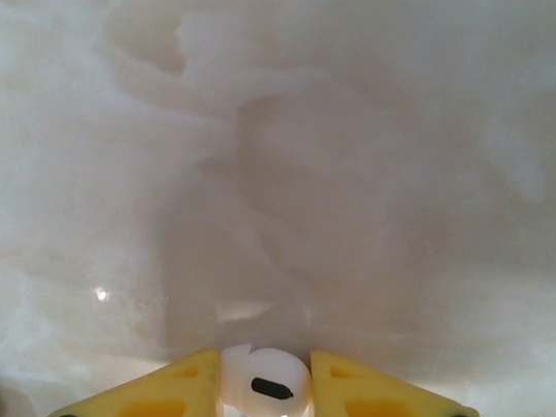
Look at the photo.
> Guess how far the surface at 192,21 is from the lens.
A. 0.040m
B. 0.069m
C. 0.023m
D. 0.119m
B.
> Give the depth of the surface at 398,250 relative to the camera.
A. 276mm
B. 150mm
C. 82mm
C.
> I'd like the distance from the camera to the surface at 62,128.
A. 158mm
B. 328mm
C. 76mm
C.
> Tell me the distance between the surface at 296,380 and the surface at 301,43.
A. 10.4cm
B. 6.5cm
B.
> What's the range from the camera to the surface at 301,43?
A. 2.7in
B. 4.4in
A.
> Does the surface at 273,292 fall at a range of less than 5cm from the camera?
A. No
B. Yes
A.
